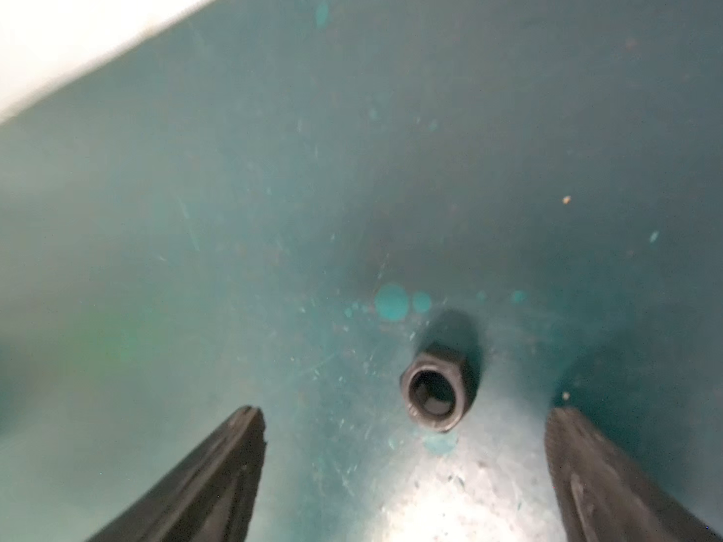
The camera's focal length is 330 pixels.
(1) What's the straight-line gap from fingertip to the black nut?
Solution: The black nut is located 2.2cm from the end effector's fingertips.
